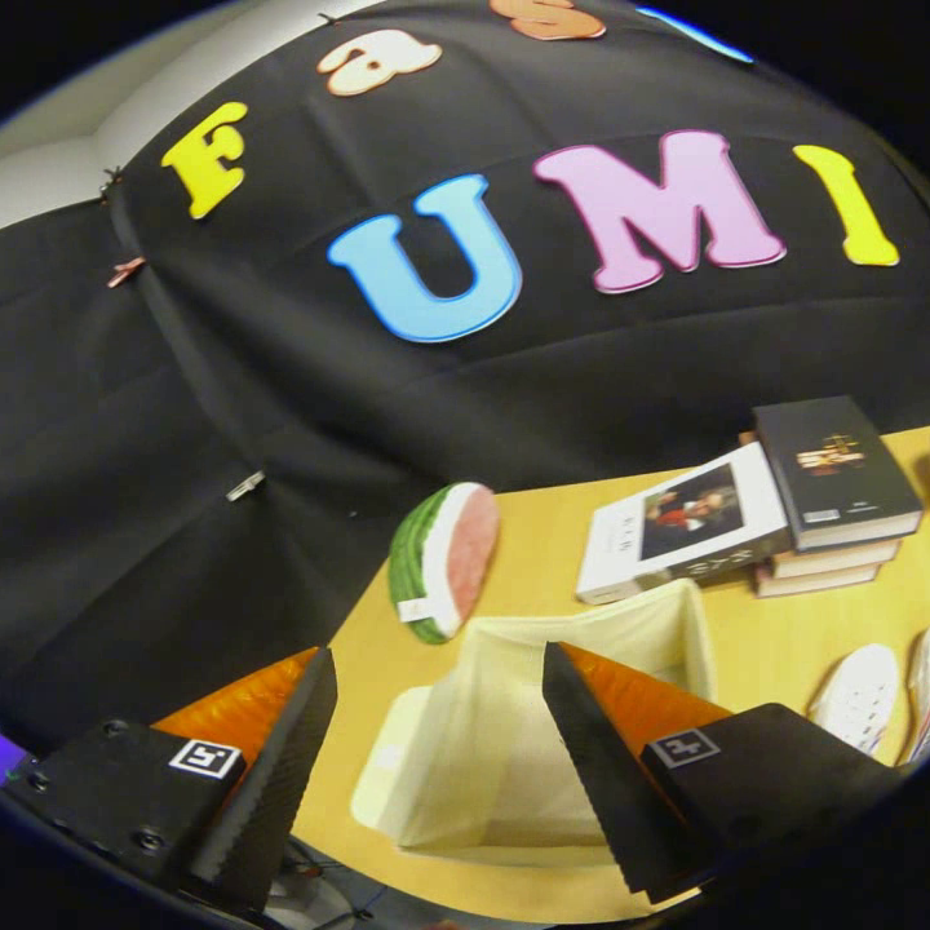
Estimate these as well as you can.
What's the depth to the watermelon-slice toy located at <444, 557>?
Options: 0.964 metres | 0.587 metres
0.587 metres
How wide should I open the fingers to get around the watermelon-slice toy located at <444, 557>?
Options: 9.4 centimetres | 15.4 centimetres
15.4 centimetres
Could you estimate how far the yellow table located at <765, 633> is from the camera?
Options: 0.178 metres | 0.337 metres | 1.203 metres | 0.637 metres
0.337 metres
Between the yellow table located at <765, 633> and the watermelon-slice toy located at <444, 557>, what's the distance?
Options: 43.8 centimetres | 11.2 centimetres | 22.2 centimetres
43.8 centimetres
